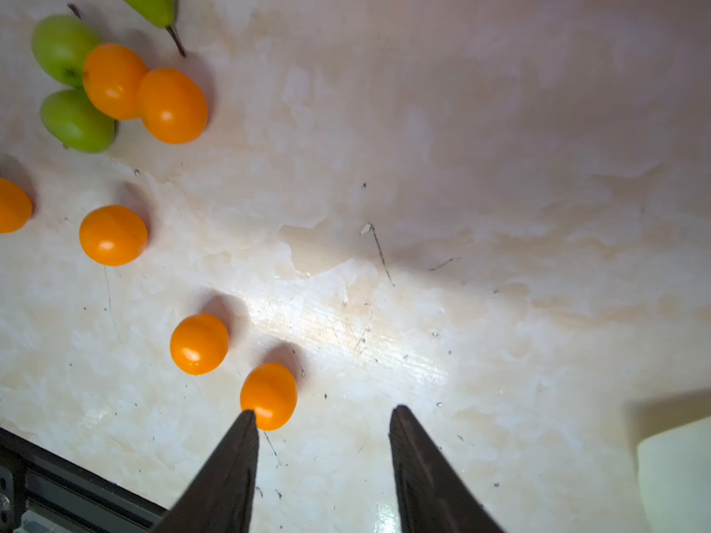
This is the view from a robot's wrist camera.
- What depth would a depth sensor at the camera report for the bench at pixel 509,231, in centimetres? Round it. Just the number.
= 15
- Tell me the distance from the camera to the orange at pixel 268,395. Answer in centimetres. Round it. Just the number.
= 16
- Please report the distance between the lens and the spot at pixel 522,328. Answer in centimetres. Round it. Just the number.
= 16
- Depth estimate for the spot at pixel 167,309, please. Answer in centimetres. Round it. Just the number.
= 19
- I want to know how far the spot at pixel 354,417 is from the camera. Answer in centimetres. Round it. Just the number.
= 19
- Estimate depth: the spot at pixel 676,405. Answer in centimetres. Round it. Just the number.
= 16
